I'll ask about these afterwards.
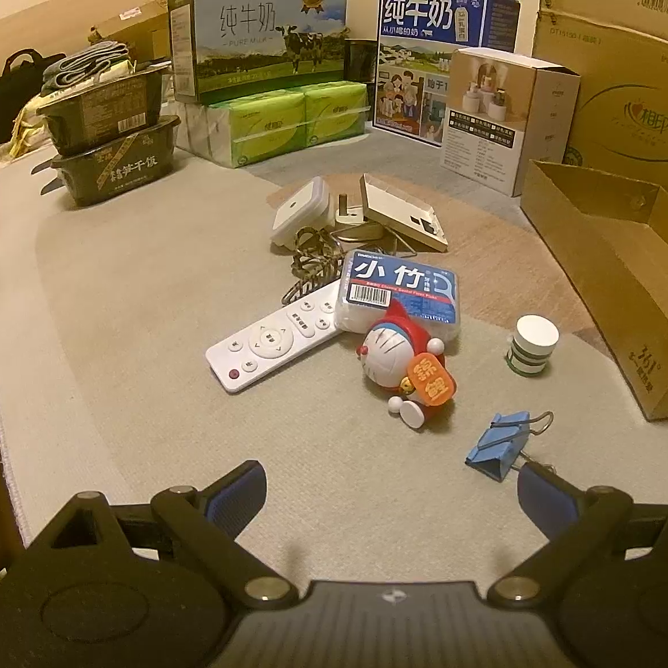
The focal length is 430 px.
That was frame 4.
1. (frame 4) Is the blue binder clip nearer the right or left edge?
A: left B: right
B
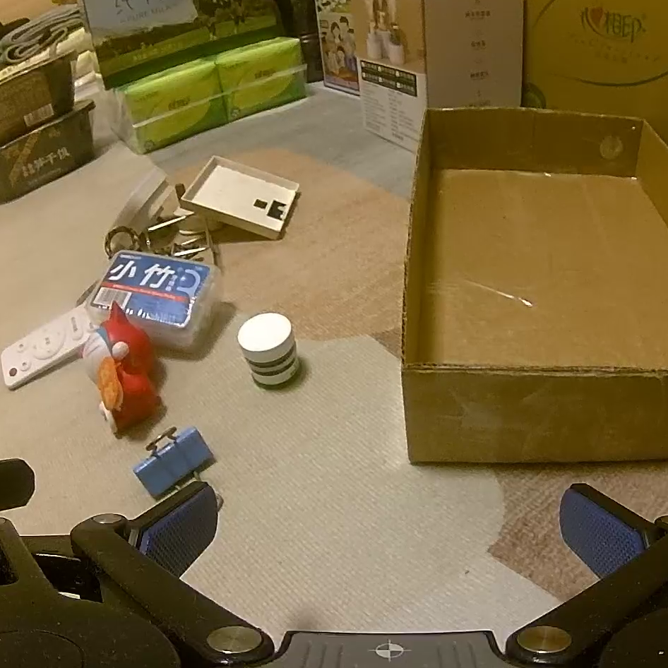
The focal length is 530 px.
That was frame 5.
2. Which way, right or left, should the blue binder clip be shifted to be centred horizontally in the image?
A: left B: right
B
